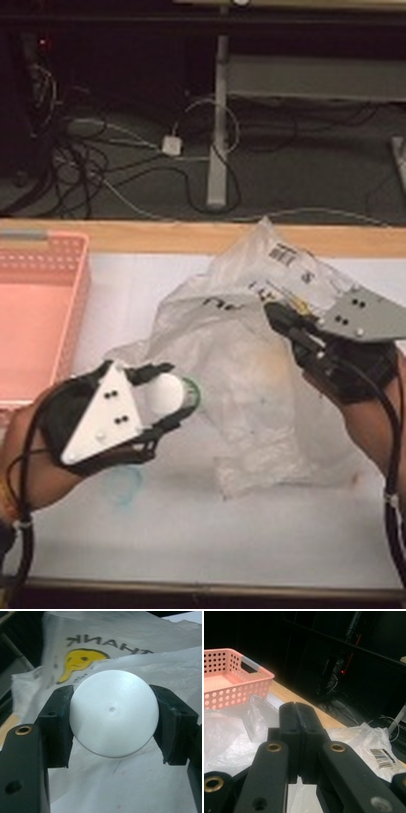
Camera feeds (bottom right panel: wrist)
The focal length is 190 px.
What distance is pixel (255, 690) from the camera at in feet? Pixel (255, 690) is at a depth of 1.4 ft.
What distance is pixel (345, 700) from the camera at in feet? Pixel (345, 700) is at a depth of 6.7 ft.
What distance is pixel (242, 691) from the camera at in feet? Pixel (242, 691) is at a depth of 1.3 ft.
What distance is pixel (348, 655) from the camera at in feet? Pixel (348, 655) is at a depth of 6.4 ft.
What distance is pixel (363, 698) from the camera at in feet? Pixel (363, 698) is at a depth of 6.2 ft.
